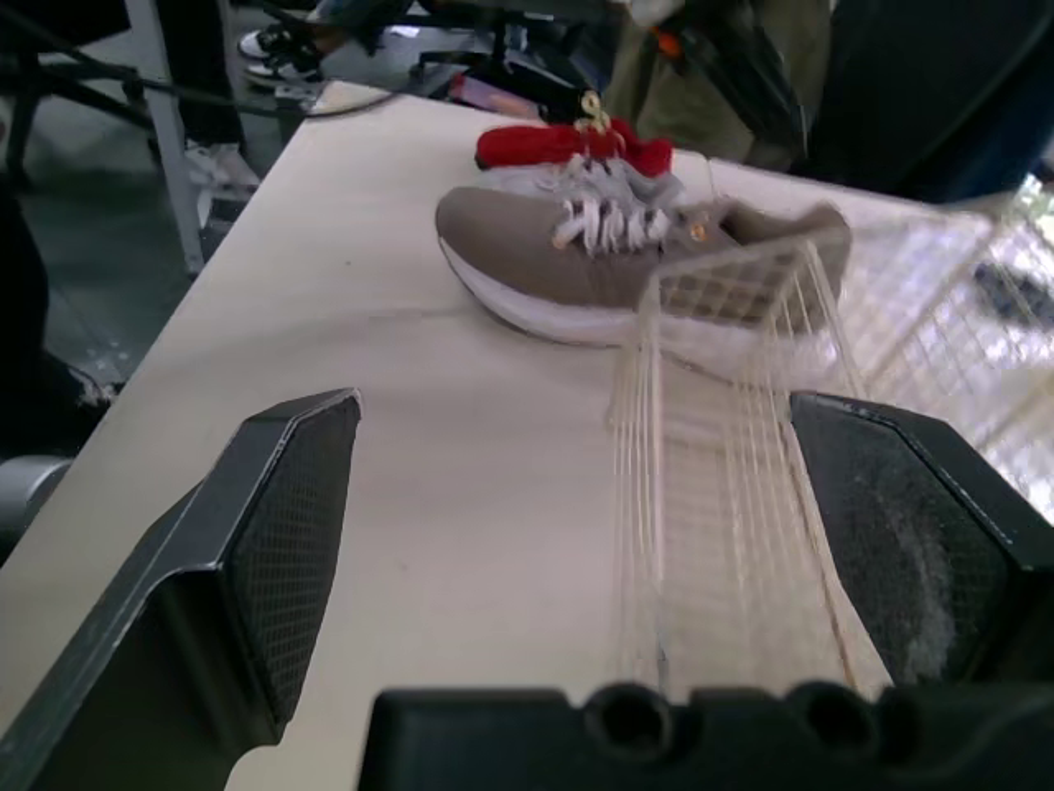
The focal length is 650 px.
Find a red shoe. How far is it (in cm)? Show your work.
Location: (506, 147)
Endpoints: (478, 140), (671, 150)
Size in pixels = √((671 - 478)² + (150 - 140)²) = 193 px
Physical size ≈ 14.8 cm
Distance = focal length · physical size / size in pixels = 650 · 14.8 / 193 = 49.8 cm
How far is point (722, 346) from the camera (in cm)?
38.8
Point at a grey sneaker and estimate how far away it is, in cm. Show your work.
Location: (613, 180)
Endpoints: (493, 168), (682, 191)
Size in pixels = √((682 - 493)² + (191 - 168)²) = 190 px
Physical size ≈ 14.0 cm
Distance = focal length · physical size / size in pixels = 650 · 14.0 / 190 = 47.9 cm
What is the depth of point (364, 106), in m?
0.597
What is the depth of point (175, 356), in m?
0.357
